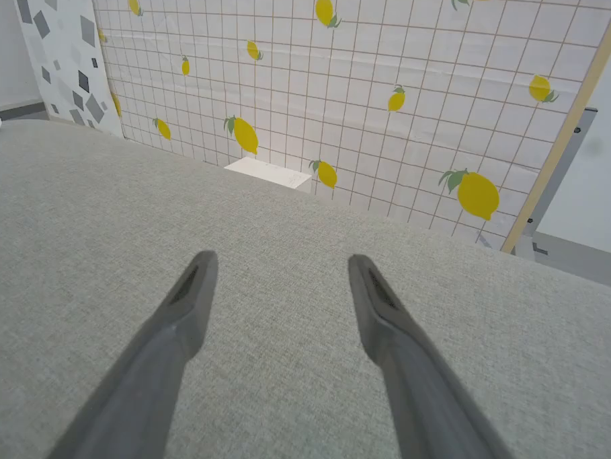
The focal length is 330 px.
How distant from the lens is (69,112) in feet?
4.155

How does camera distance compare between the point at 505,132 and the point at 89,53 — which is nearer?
the point at 505,132

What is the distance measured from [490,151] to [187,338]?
722 mm

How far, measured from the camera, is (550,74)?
1.882 ft

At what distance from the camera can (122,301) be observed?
171 mm

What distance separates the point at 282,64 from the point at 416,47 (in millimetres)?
297

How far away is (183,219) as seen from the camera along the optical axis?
0.247 meters

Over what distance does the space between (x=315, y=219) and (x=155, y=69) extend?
3.138ft

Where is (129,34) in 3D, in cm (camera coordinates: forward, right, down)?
(93.6, -52.9, -59.0)

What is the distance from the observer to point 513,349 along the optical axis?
17.9cm

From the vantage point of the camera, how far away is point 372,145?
76.9 centimetres

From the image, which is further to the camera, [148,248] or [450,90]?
[450,90]

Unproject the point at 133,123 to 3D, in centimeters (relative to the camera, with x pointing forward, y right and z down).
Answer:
(111.9, -61.3, -37.9)

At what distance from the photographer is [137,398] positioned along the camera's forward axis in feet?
0.196

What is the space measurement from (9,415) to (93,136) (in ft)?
1.277

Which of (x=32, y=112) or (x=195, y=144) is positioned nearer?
(x=195, y=144)

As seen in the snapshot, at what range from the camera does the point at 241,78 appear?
839 millimetres

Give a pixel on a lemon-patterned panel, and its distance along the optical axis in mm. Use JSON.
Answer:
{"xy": [378, 72], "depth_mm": 691}
